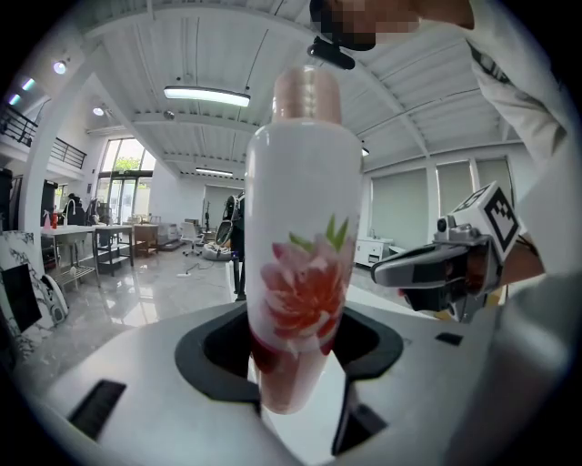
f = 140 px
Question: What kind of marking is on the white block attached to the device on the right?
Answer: It has a black-and-white square pattern that looks like a tracking marker.

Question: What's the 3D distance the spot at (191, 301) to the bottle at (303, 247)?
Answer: approximately 1.95 m

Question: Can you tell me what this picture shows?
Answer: A white bottle with a flower design is held upright close to the camera between dark gripper jaws, inside a bright, spacious room.

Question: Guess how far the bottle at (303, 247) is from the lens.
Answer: approximately 0.05 m

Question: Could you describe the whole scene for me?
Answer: A wide fisheye view shows a decorated bottle held up close by a gripper in a large, bright room with a white ceiling and shiny floor. On the right is another device carrying a black-and-white marker, and a person's arm reaches in at the top. Tables, chairs and tall windows fill the background.

